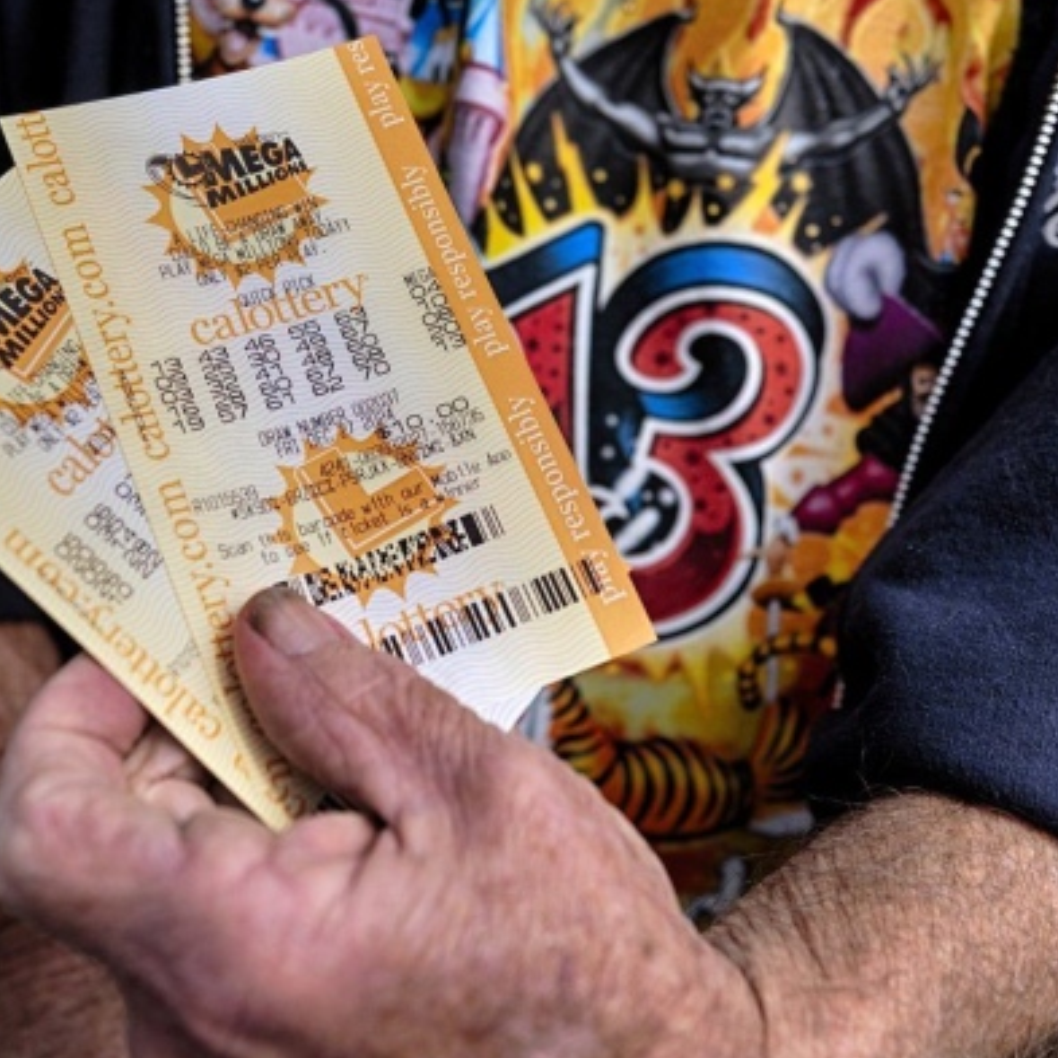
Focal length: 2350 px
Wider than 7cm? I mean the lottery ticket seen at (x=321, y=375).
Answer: Yep
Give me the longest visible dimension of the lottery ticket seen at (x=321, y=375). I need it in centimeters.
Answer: ~15.5cm
